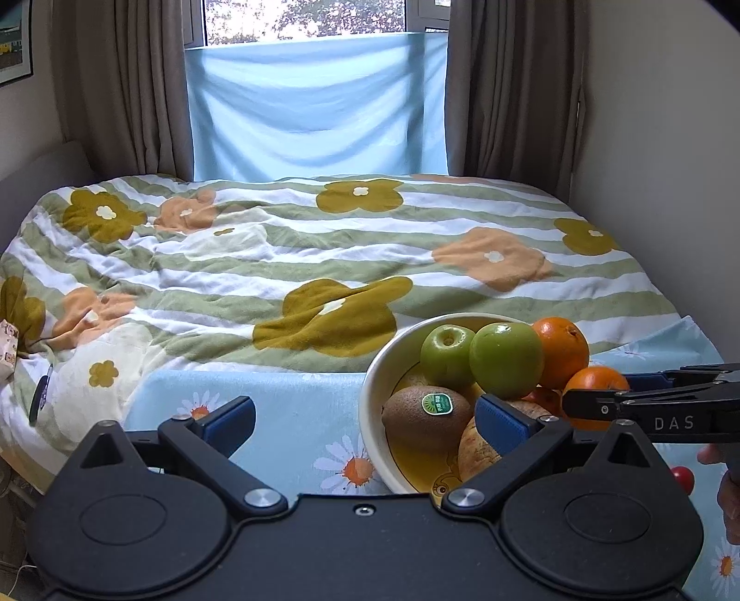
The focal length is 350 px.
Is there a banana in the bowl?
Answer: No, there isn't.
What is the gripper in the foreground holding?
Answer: Nothing; its jaws are open.
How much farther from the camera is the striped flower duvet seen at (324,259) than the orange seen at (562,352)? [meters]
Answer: 0.562 m
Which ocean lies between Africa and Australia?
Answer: The Indian Ocean lies between Africa and Australia.
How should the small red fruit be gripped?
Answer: Gently, to avoid crushing it.
